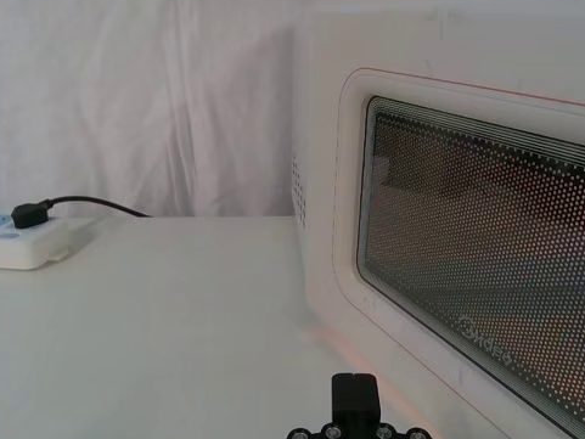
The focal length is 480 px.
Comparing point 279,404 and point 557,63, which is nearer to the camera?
point 557,63

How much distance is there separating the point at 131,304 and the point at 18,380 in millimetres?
109

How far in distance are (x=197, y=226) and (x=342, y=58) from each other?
352 millimetres

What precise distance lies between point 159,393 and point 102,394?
0.04 metres

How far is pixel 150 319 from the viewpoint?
0.42 m

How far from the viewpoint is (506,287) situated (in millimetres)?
224

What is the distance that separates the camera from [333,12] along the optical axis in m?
0.30

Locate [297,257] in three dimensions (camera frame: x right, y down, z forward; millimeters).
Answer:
(6, 41, 524)

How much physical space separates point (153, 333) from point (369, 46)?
10.81 inches

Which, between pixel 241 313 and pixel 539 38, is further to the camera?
pixel 241 313

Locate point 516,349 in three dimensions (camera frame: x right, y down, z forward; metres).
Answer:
(0.107, 0.063, 0.224)

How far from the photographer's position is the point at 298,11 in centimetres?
61.2

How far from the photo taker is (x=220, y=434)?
29.7 centimetres

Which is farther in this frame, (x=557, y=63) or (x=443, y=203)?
(x=443, y=203)

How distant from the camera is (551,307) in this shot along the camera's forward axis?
0.20 meters

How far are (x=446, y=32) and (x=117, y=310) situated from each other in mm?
349

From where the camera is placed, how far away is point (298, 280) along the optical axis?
0.48 meters

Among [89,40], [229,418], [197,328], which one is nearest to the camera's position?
[229,418]

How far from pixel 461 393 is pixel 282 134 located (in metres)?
0.47

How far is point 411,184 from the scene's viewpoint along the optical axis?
272 millimetres

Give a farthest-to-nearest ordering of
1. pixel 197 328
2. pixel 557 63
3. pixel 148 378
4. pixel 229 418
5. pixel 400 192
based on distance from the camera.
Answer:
pixel 197 328 > pixel 148 378 > pixel 229 418 > pixel 400 192 > pixel 557 63

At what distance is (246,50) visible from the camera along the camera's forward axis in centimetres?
62.6

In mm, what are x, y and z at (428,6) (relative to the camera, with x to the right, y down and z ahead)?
(66, -103, 228)
